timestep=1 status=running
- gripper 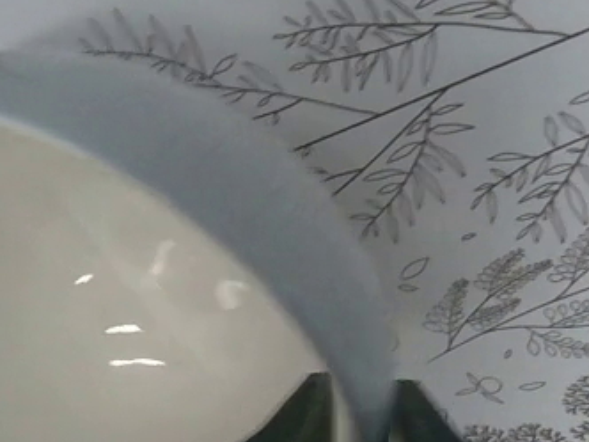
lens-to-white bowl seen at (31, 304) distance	163 mm
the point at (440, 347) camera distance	173 mm
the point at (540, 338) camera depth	161 mm
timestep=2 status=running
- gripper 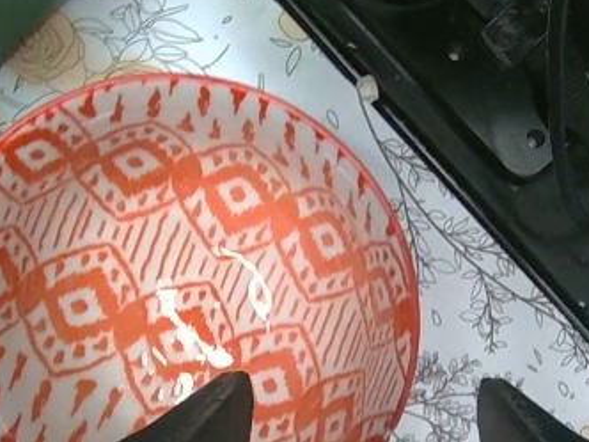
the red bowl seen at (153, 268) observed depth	212 mm
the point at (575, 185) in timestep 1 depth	139 mm
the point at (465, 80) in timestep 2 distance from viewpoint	241 mm
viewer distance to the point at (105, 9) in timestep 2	257 mm
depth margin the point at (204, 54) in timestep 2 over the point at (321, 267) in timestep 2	55 mm
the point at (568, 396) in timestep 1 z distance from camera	167 mm
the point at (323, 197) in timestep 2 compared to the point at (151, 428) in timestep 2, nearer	the point at (151, 428) in timestep 2
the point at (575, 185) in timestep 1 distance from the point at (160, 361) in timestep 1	104 mm
